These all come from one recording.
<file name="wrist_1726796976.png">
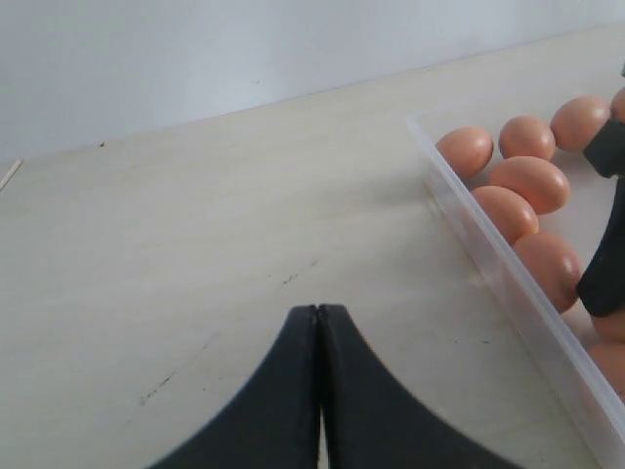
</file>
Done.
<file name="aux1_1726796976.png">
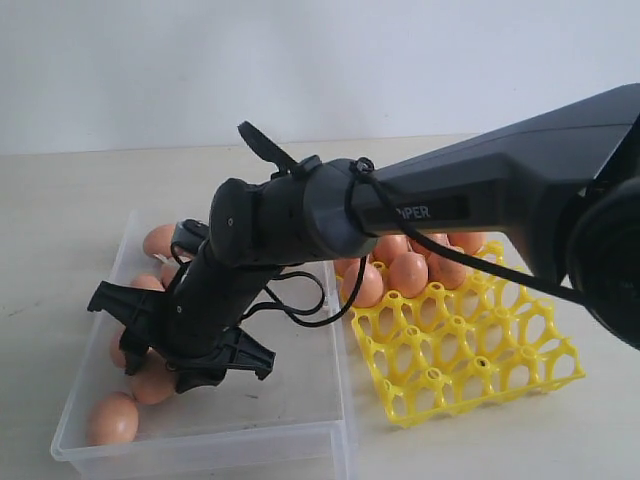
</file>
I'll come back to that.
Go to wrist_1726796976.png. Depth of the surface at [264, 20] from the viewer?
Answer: approx. 594 mm
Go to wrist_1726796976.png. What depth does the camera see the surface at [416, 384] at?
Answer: approx. 277 mm
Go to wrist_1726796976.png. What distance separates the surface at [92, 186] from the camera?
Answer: approx. 546 mm
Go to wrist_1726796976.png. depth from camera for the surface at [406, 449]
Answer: approx. 61 mm
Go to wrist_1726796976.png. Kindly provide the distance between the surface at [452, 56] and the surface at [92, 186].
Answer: approx. 494 mm
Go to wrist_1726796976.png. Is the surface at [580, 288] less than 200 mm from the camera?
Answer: no
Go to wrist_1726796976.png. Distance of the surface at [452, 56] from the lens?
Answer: approx. 667 mm
